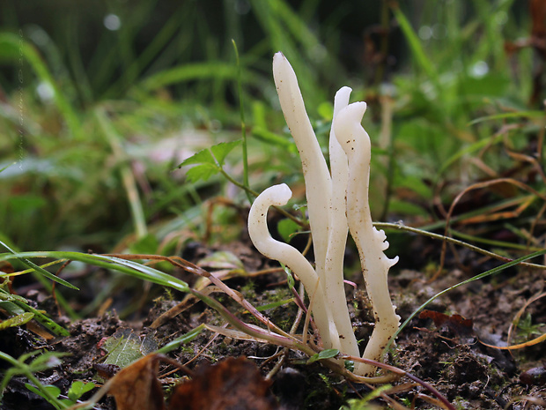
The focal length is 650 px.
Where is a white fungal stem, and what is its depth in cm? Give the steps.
Location: (365, 229)
Opposite edges: (350, 105), (373, 369)
Apparent size = sqrt((373 - 350)^2 + (369 - 105)^2) = 265 px
Actual size ≈ 4.9 cm
Distance from the camera = focal length * actual size / apparent size = 650 * 4.9 / 265 = 12.0 cm
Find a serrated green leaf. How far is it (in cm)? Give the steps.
Location: (128, 347)
Opposite edges: (104, 349), (156, 342)
Apparent size = sqrt((156 - 104)^2 + (349 - 342)^2) = 52 px
Actual size ≈ 1.1 cm
Distance from the camera = focal length * actual size / apparent size = 650 * 1.1 / 52 = 13.8 cm
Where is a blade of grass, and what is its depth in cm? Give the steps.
Location: (242, 123)
Opposite edges: (232, 39), (249, 201)
Apparent size = sqrt((249 - 232)^2 + (201 - 39)^2) = 163 px
Actual size ≈ 3.8 cm
Distance from the camera = focal length * actual size / apparent size = 650 * 3.8 / 163 = 15.2 cm
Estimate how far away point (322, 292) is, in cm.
13.0
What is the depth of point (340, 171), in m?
0.128
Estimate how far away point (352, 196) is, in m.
0.119
